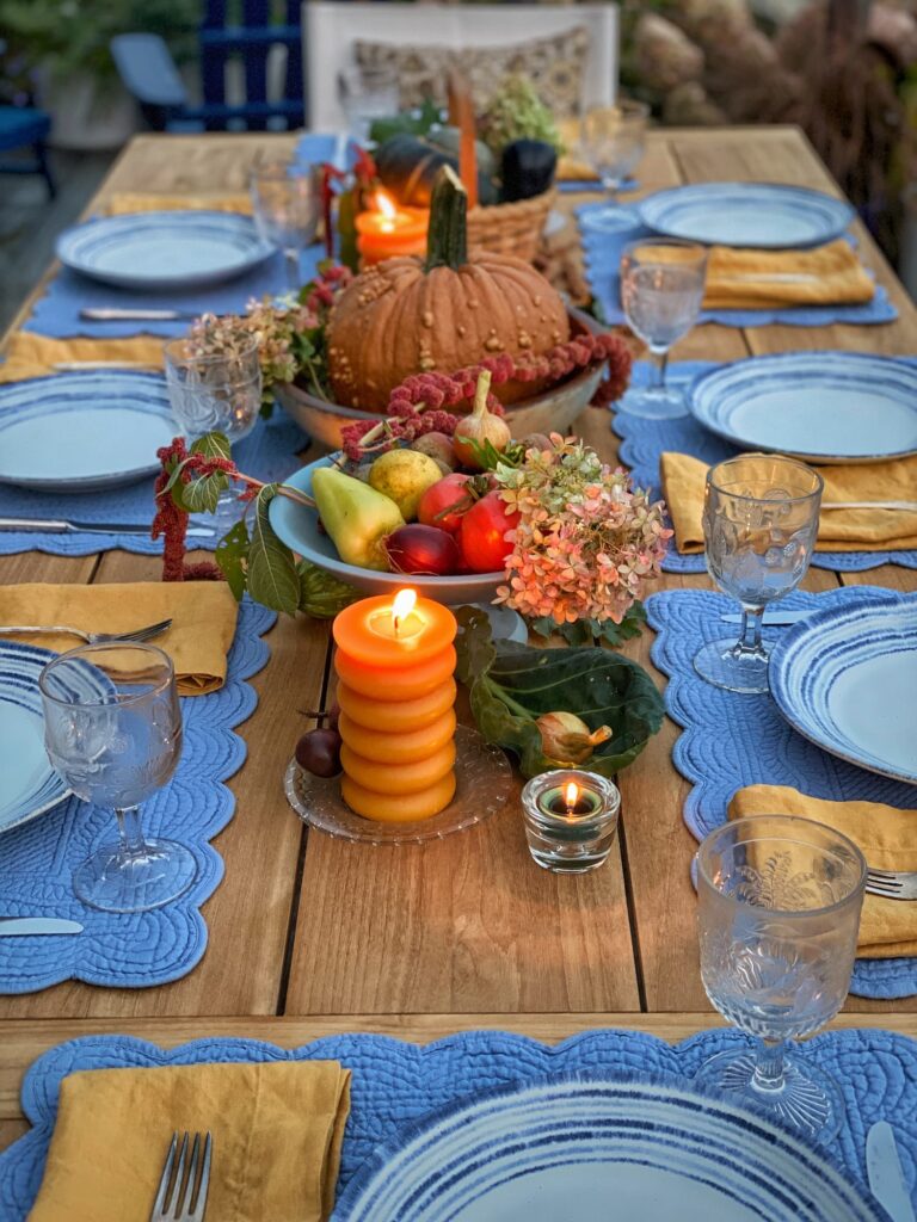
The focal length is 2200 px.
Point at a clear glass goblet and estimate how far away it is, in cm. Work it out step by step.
Location: (779, 957)
Edges: (776, 815), (783, 1123)
Size in pixels = sqrt((783 - 776)^2 + (1123 - 815)^2) = 308 px
Real size: about 18.9 cm
Distance = focal length * real size / size in pixels = 2200 * 18.9 / 308 = 135.0 cm
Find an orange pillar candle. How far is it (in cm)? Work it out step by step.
Location: (397, 707)
Edges: (397, 594), (399, 821)
Size in pixels = sqrt((399 - 397)^2 + (821 - 594)^2) = 227 px
Real size: about 16.0 cm
Distance = focal length * real size / size in pixels = 2200 * 16.0 / 227 = 155.1 cm
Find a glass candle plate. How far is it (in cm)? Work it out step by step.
Location: (457, 816)
Edges: (299, 814), (511, 782)
Size in pixels = sqrt((511 - 299)^2 + (814 - 782)^2) = 214 px
Real size: about 15.6 cm
Distance = focal length * real size / size in pixels = 2200 * 15.6 / 214 = 160.4 cm
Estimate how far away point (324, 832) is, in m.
1.56
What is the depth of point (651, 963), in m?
1.45
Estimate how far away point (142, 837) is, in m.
1.55
